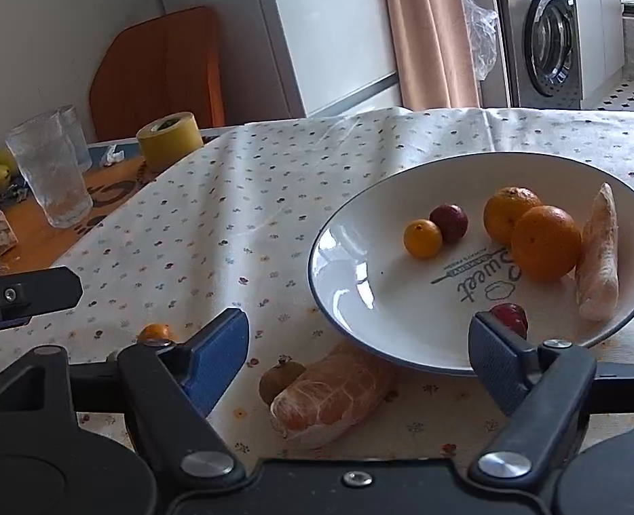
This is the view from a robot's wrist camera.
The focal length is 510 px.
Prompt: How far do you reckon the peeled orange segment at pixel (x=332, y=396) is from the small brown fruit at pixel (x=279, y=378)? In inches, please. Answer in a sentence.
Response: That's roughly 1.4 inches.

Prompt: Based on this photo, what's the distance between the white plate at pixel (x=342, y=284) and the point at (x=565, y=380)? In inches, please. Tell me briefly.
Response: Estimated: 8.7 inches.

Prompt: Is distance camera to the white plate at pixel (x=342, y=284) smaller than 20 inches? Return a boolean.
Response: True

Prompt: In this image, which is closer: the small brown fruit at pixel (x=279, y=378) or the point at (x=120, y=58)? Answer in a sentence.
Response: That would be the small brown fruit at pixel (x=279, y=378).

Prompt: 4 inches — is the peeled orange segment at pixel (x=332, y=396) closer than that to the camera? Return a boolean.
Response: False

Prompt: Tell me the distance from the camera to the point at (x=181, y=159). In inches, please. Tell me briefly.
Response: Roughly 22.7 inches from the viewpoint.

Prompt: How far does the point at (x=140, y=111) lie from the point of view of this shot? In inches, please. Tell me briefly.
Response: 48.8 inches.

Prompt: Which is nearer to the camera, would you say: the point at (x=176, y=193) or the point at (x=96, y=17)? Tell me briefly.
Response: The point at (x=176, y=193), I think.

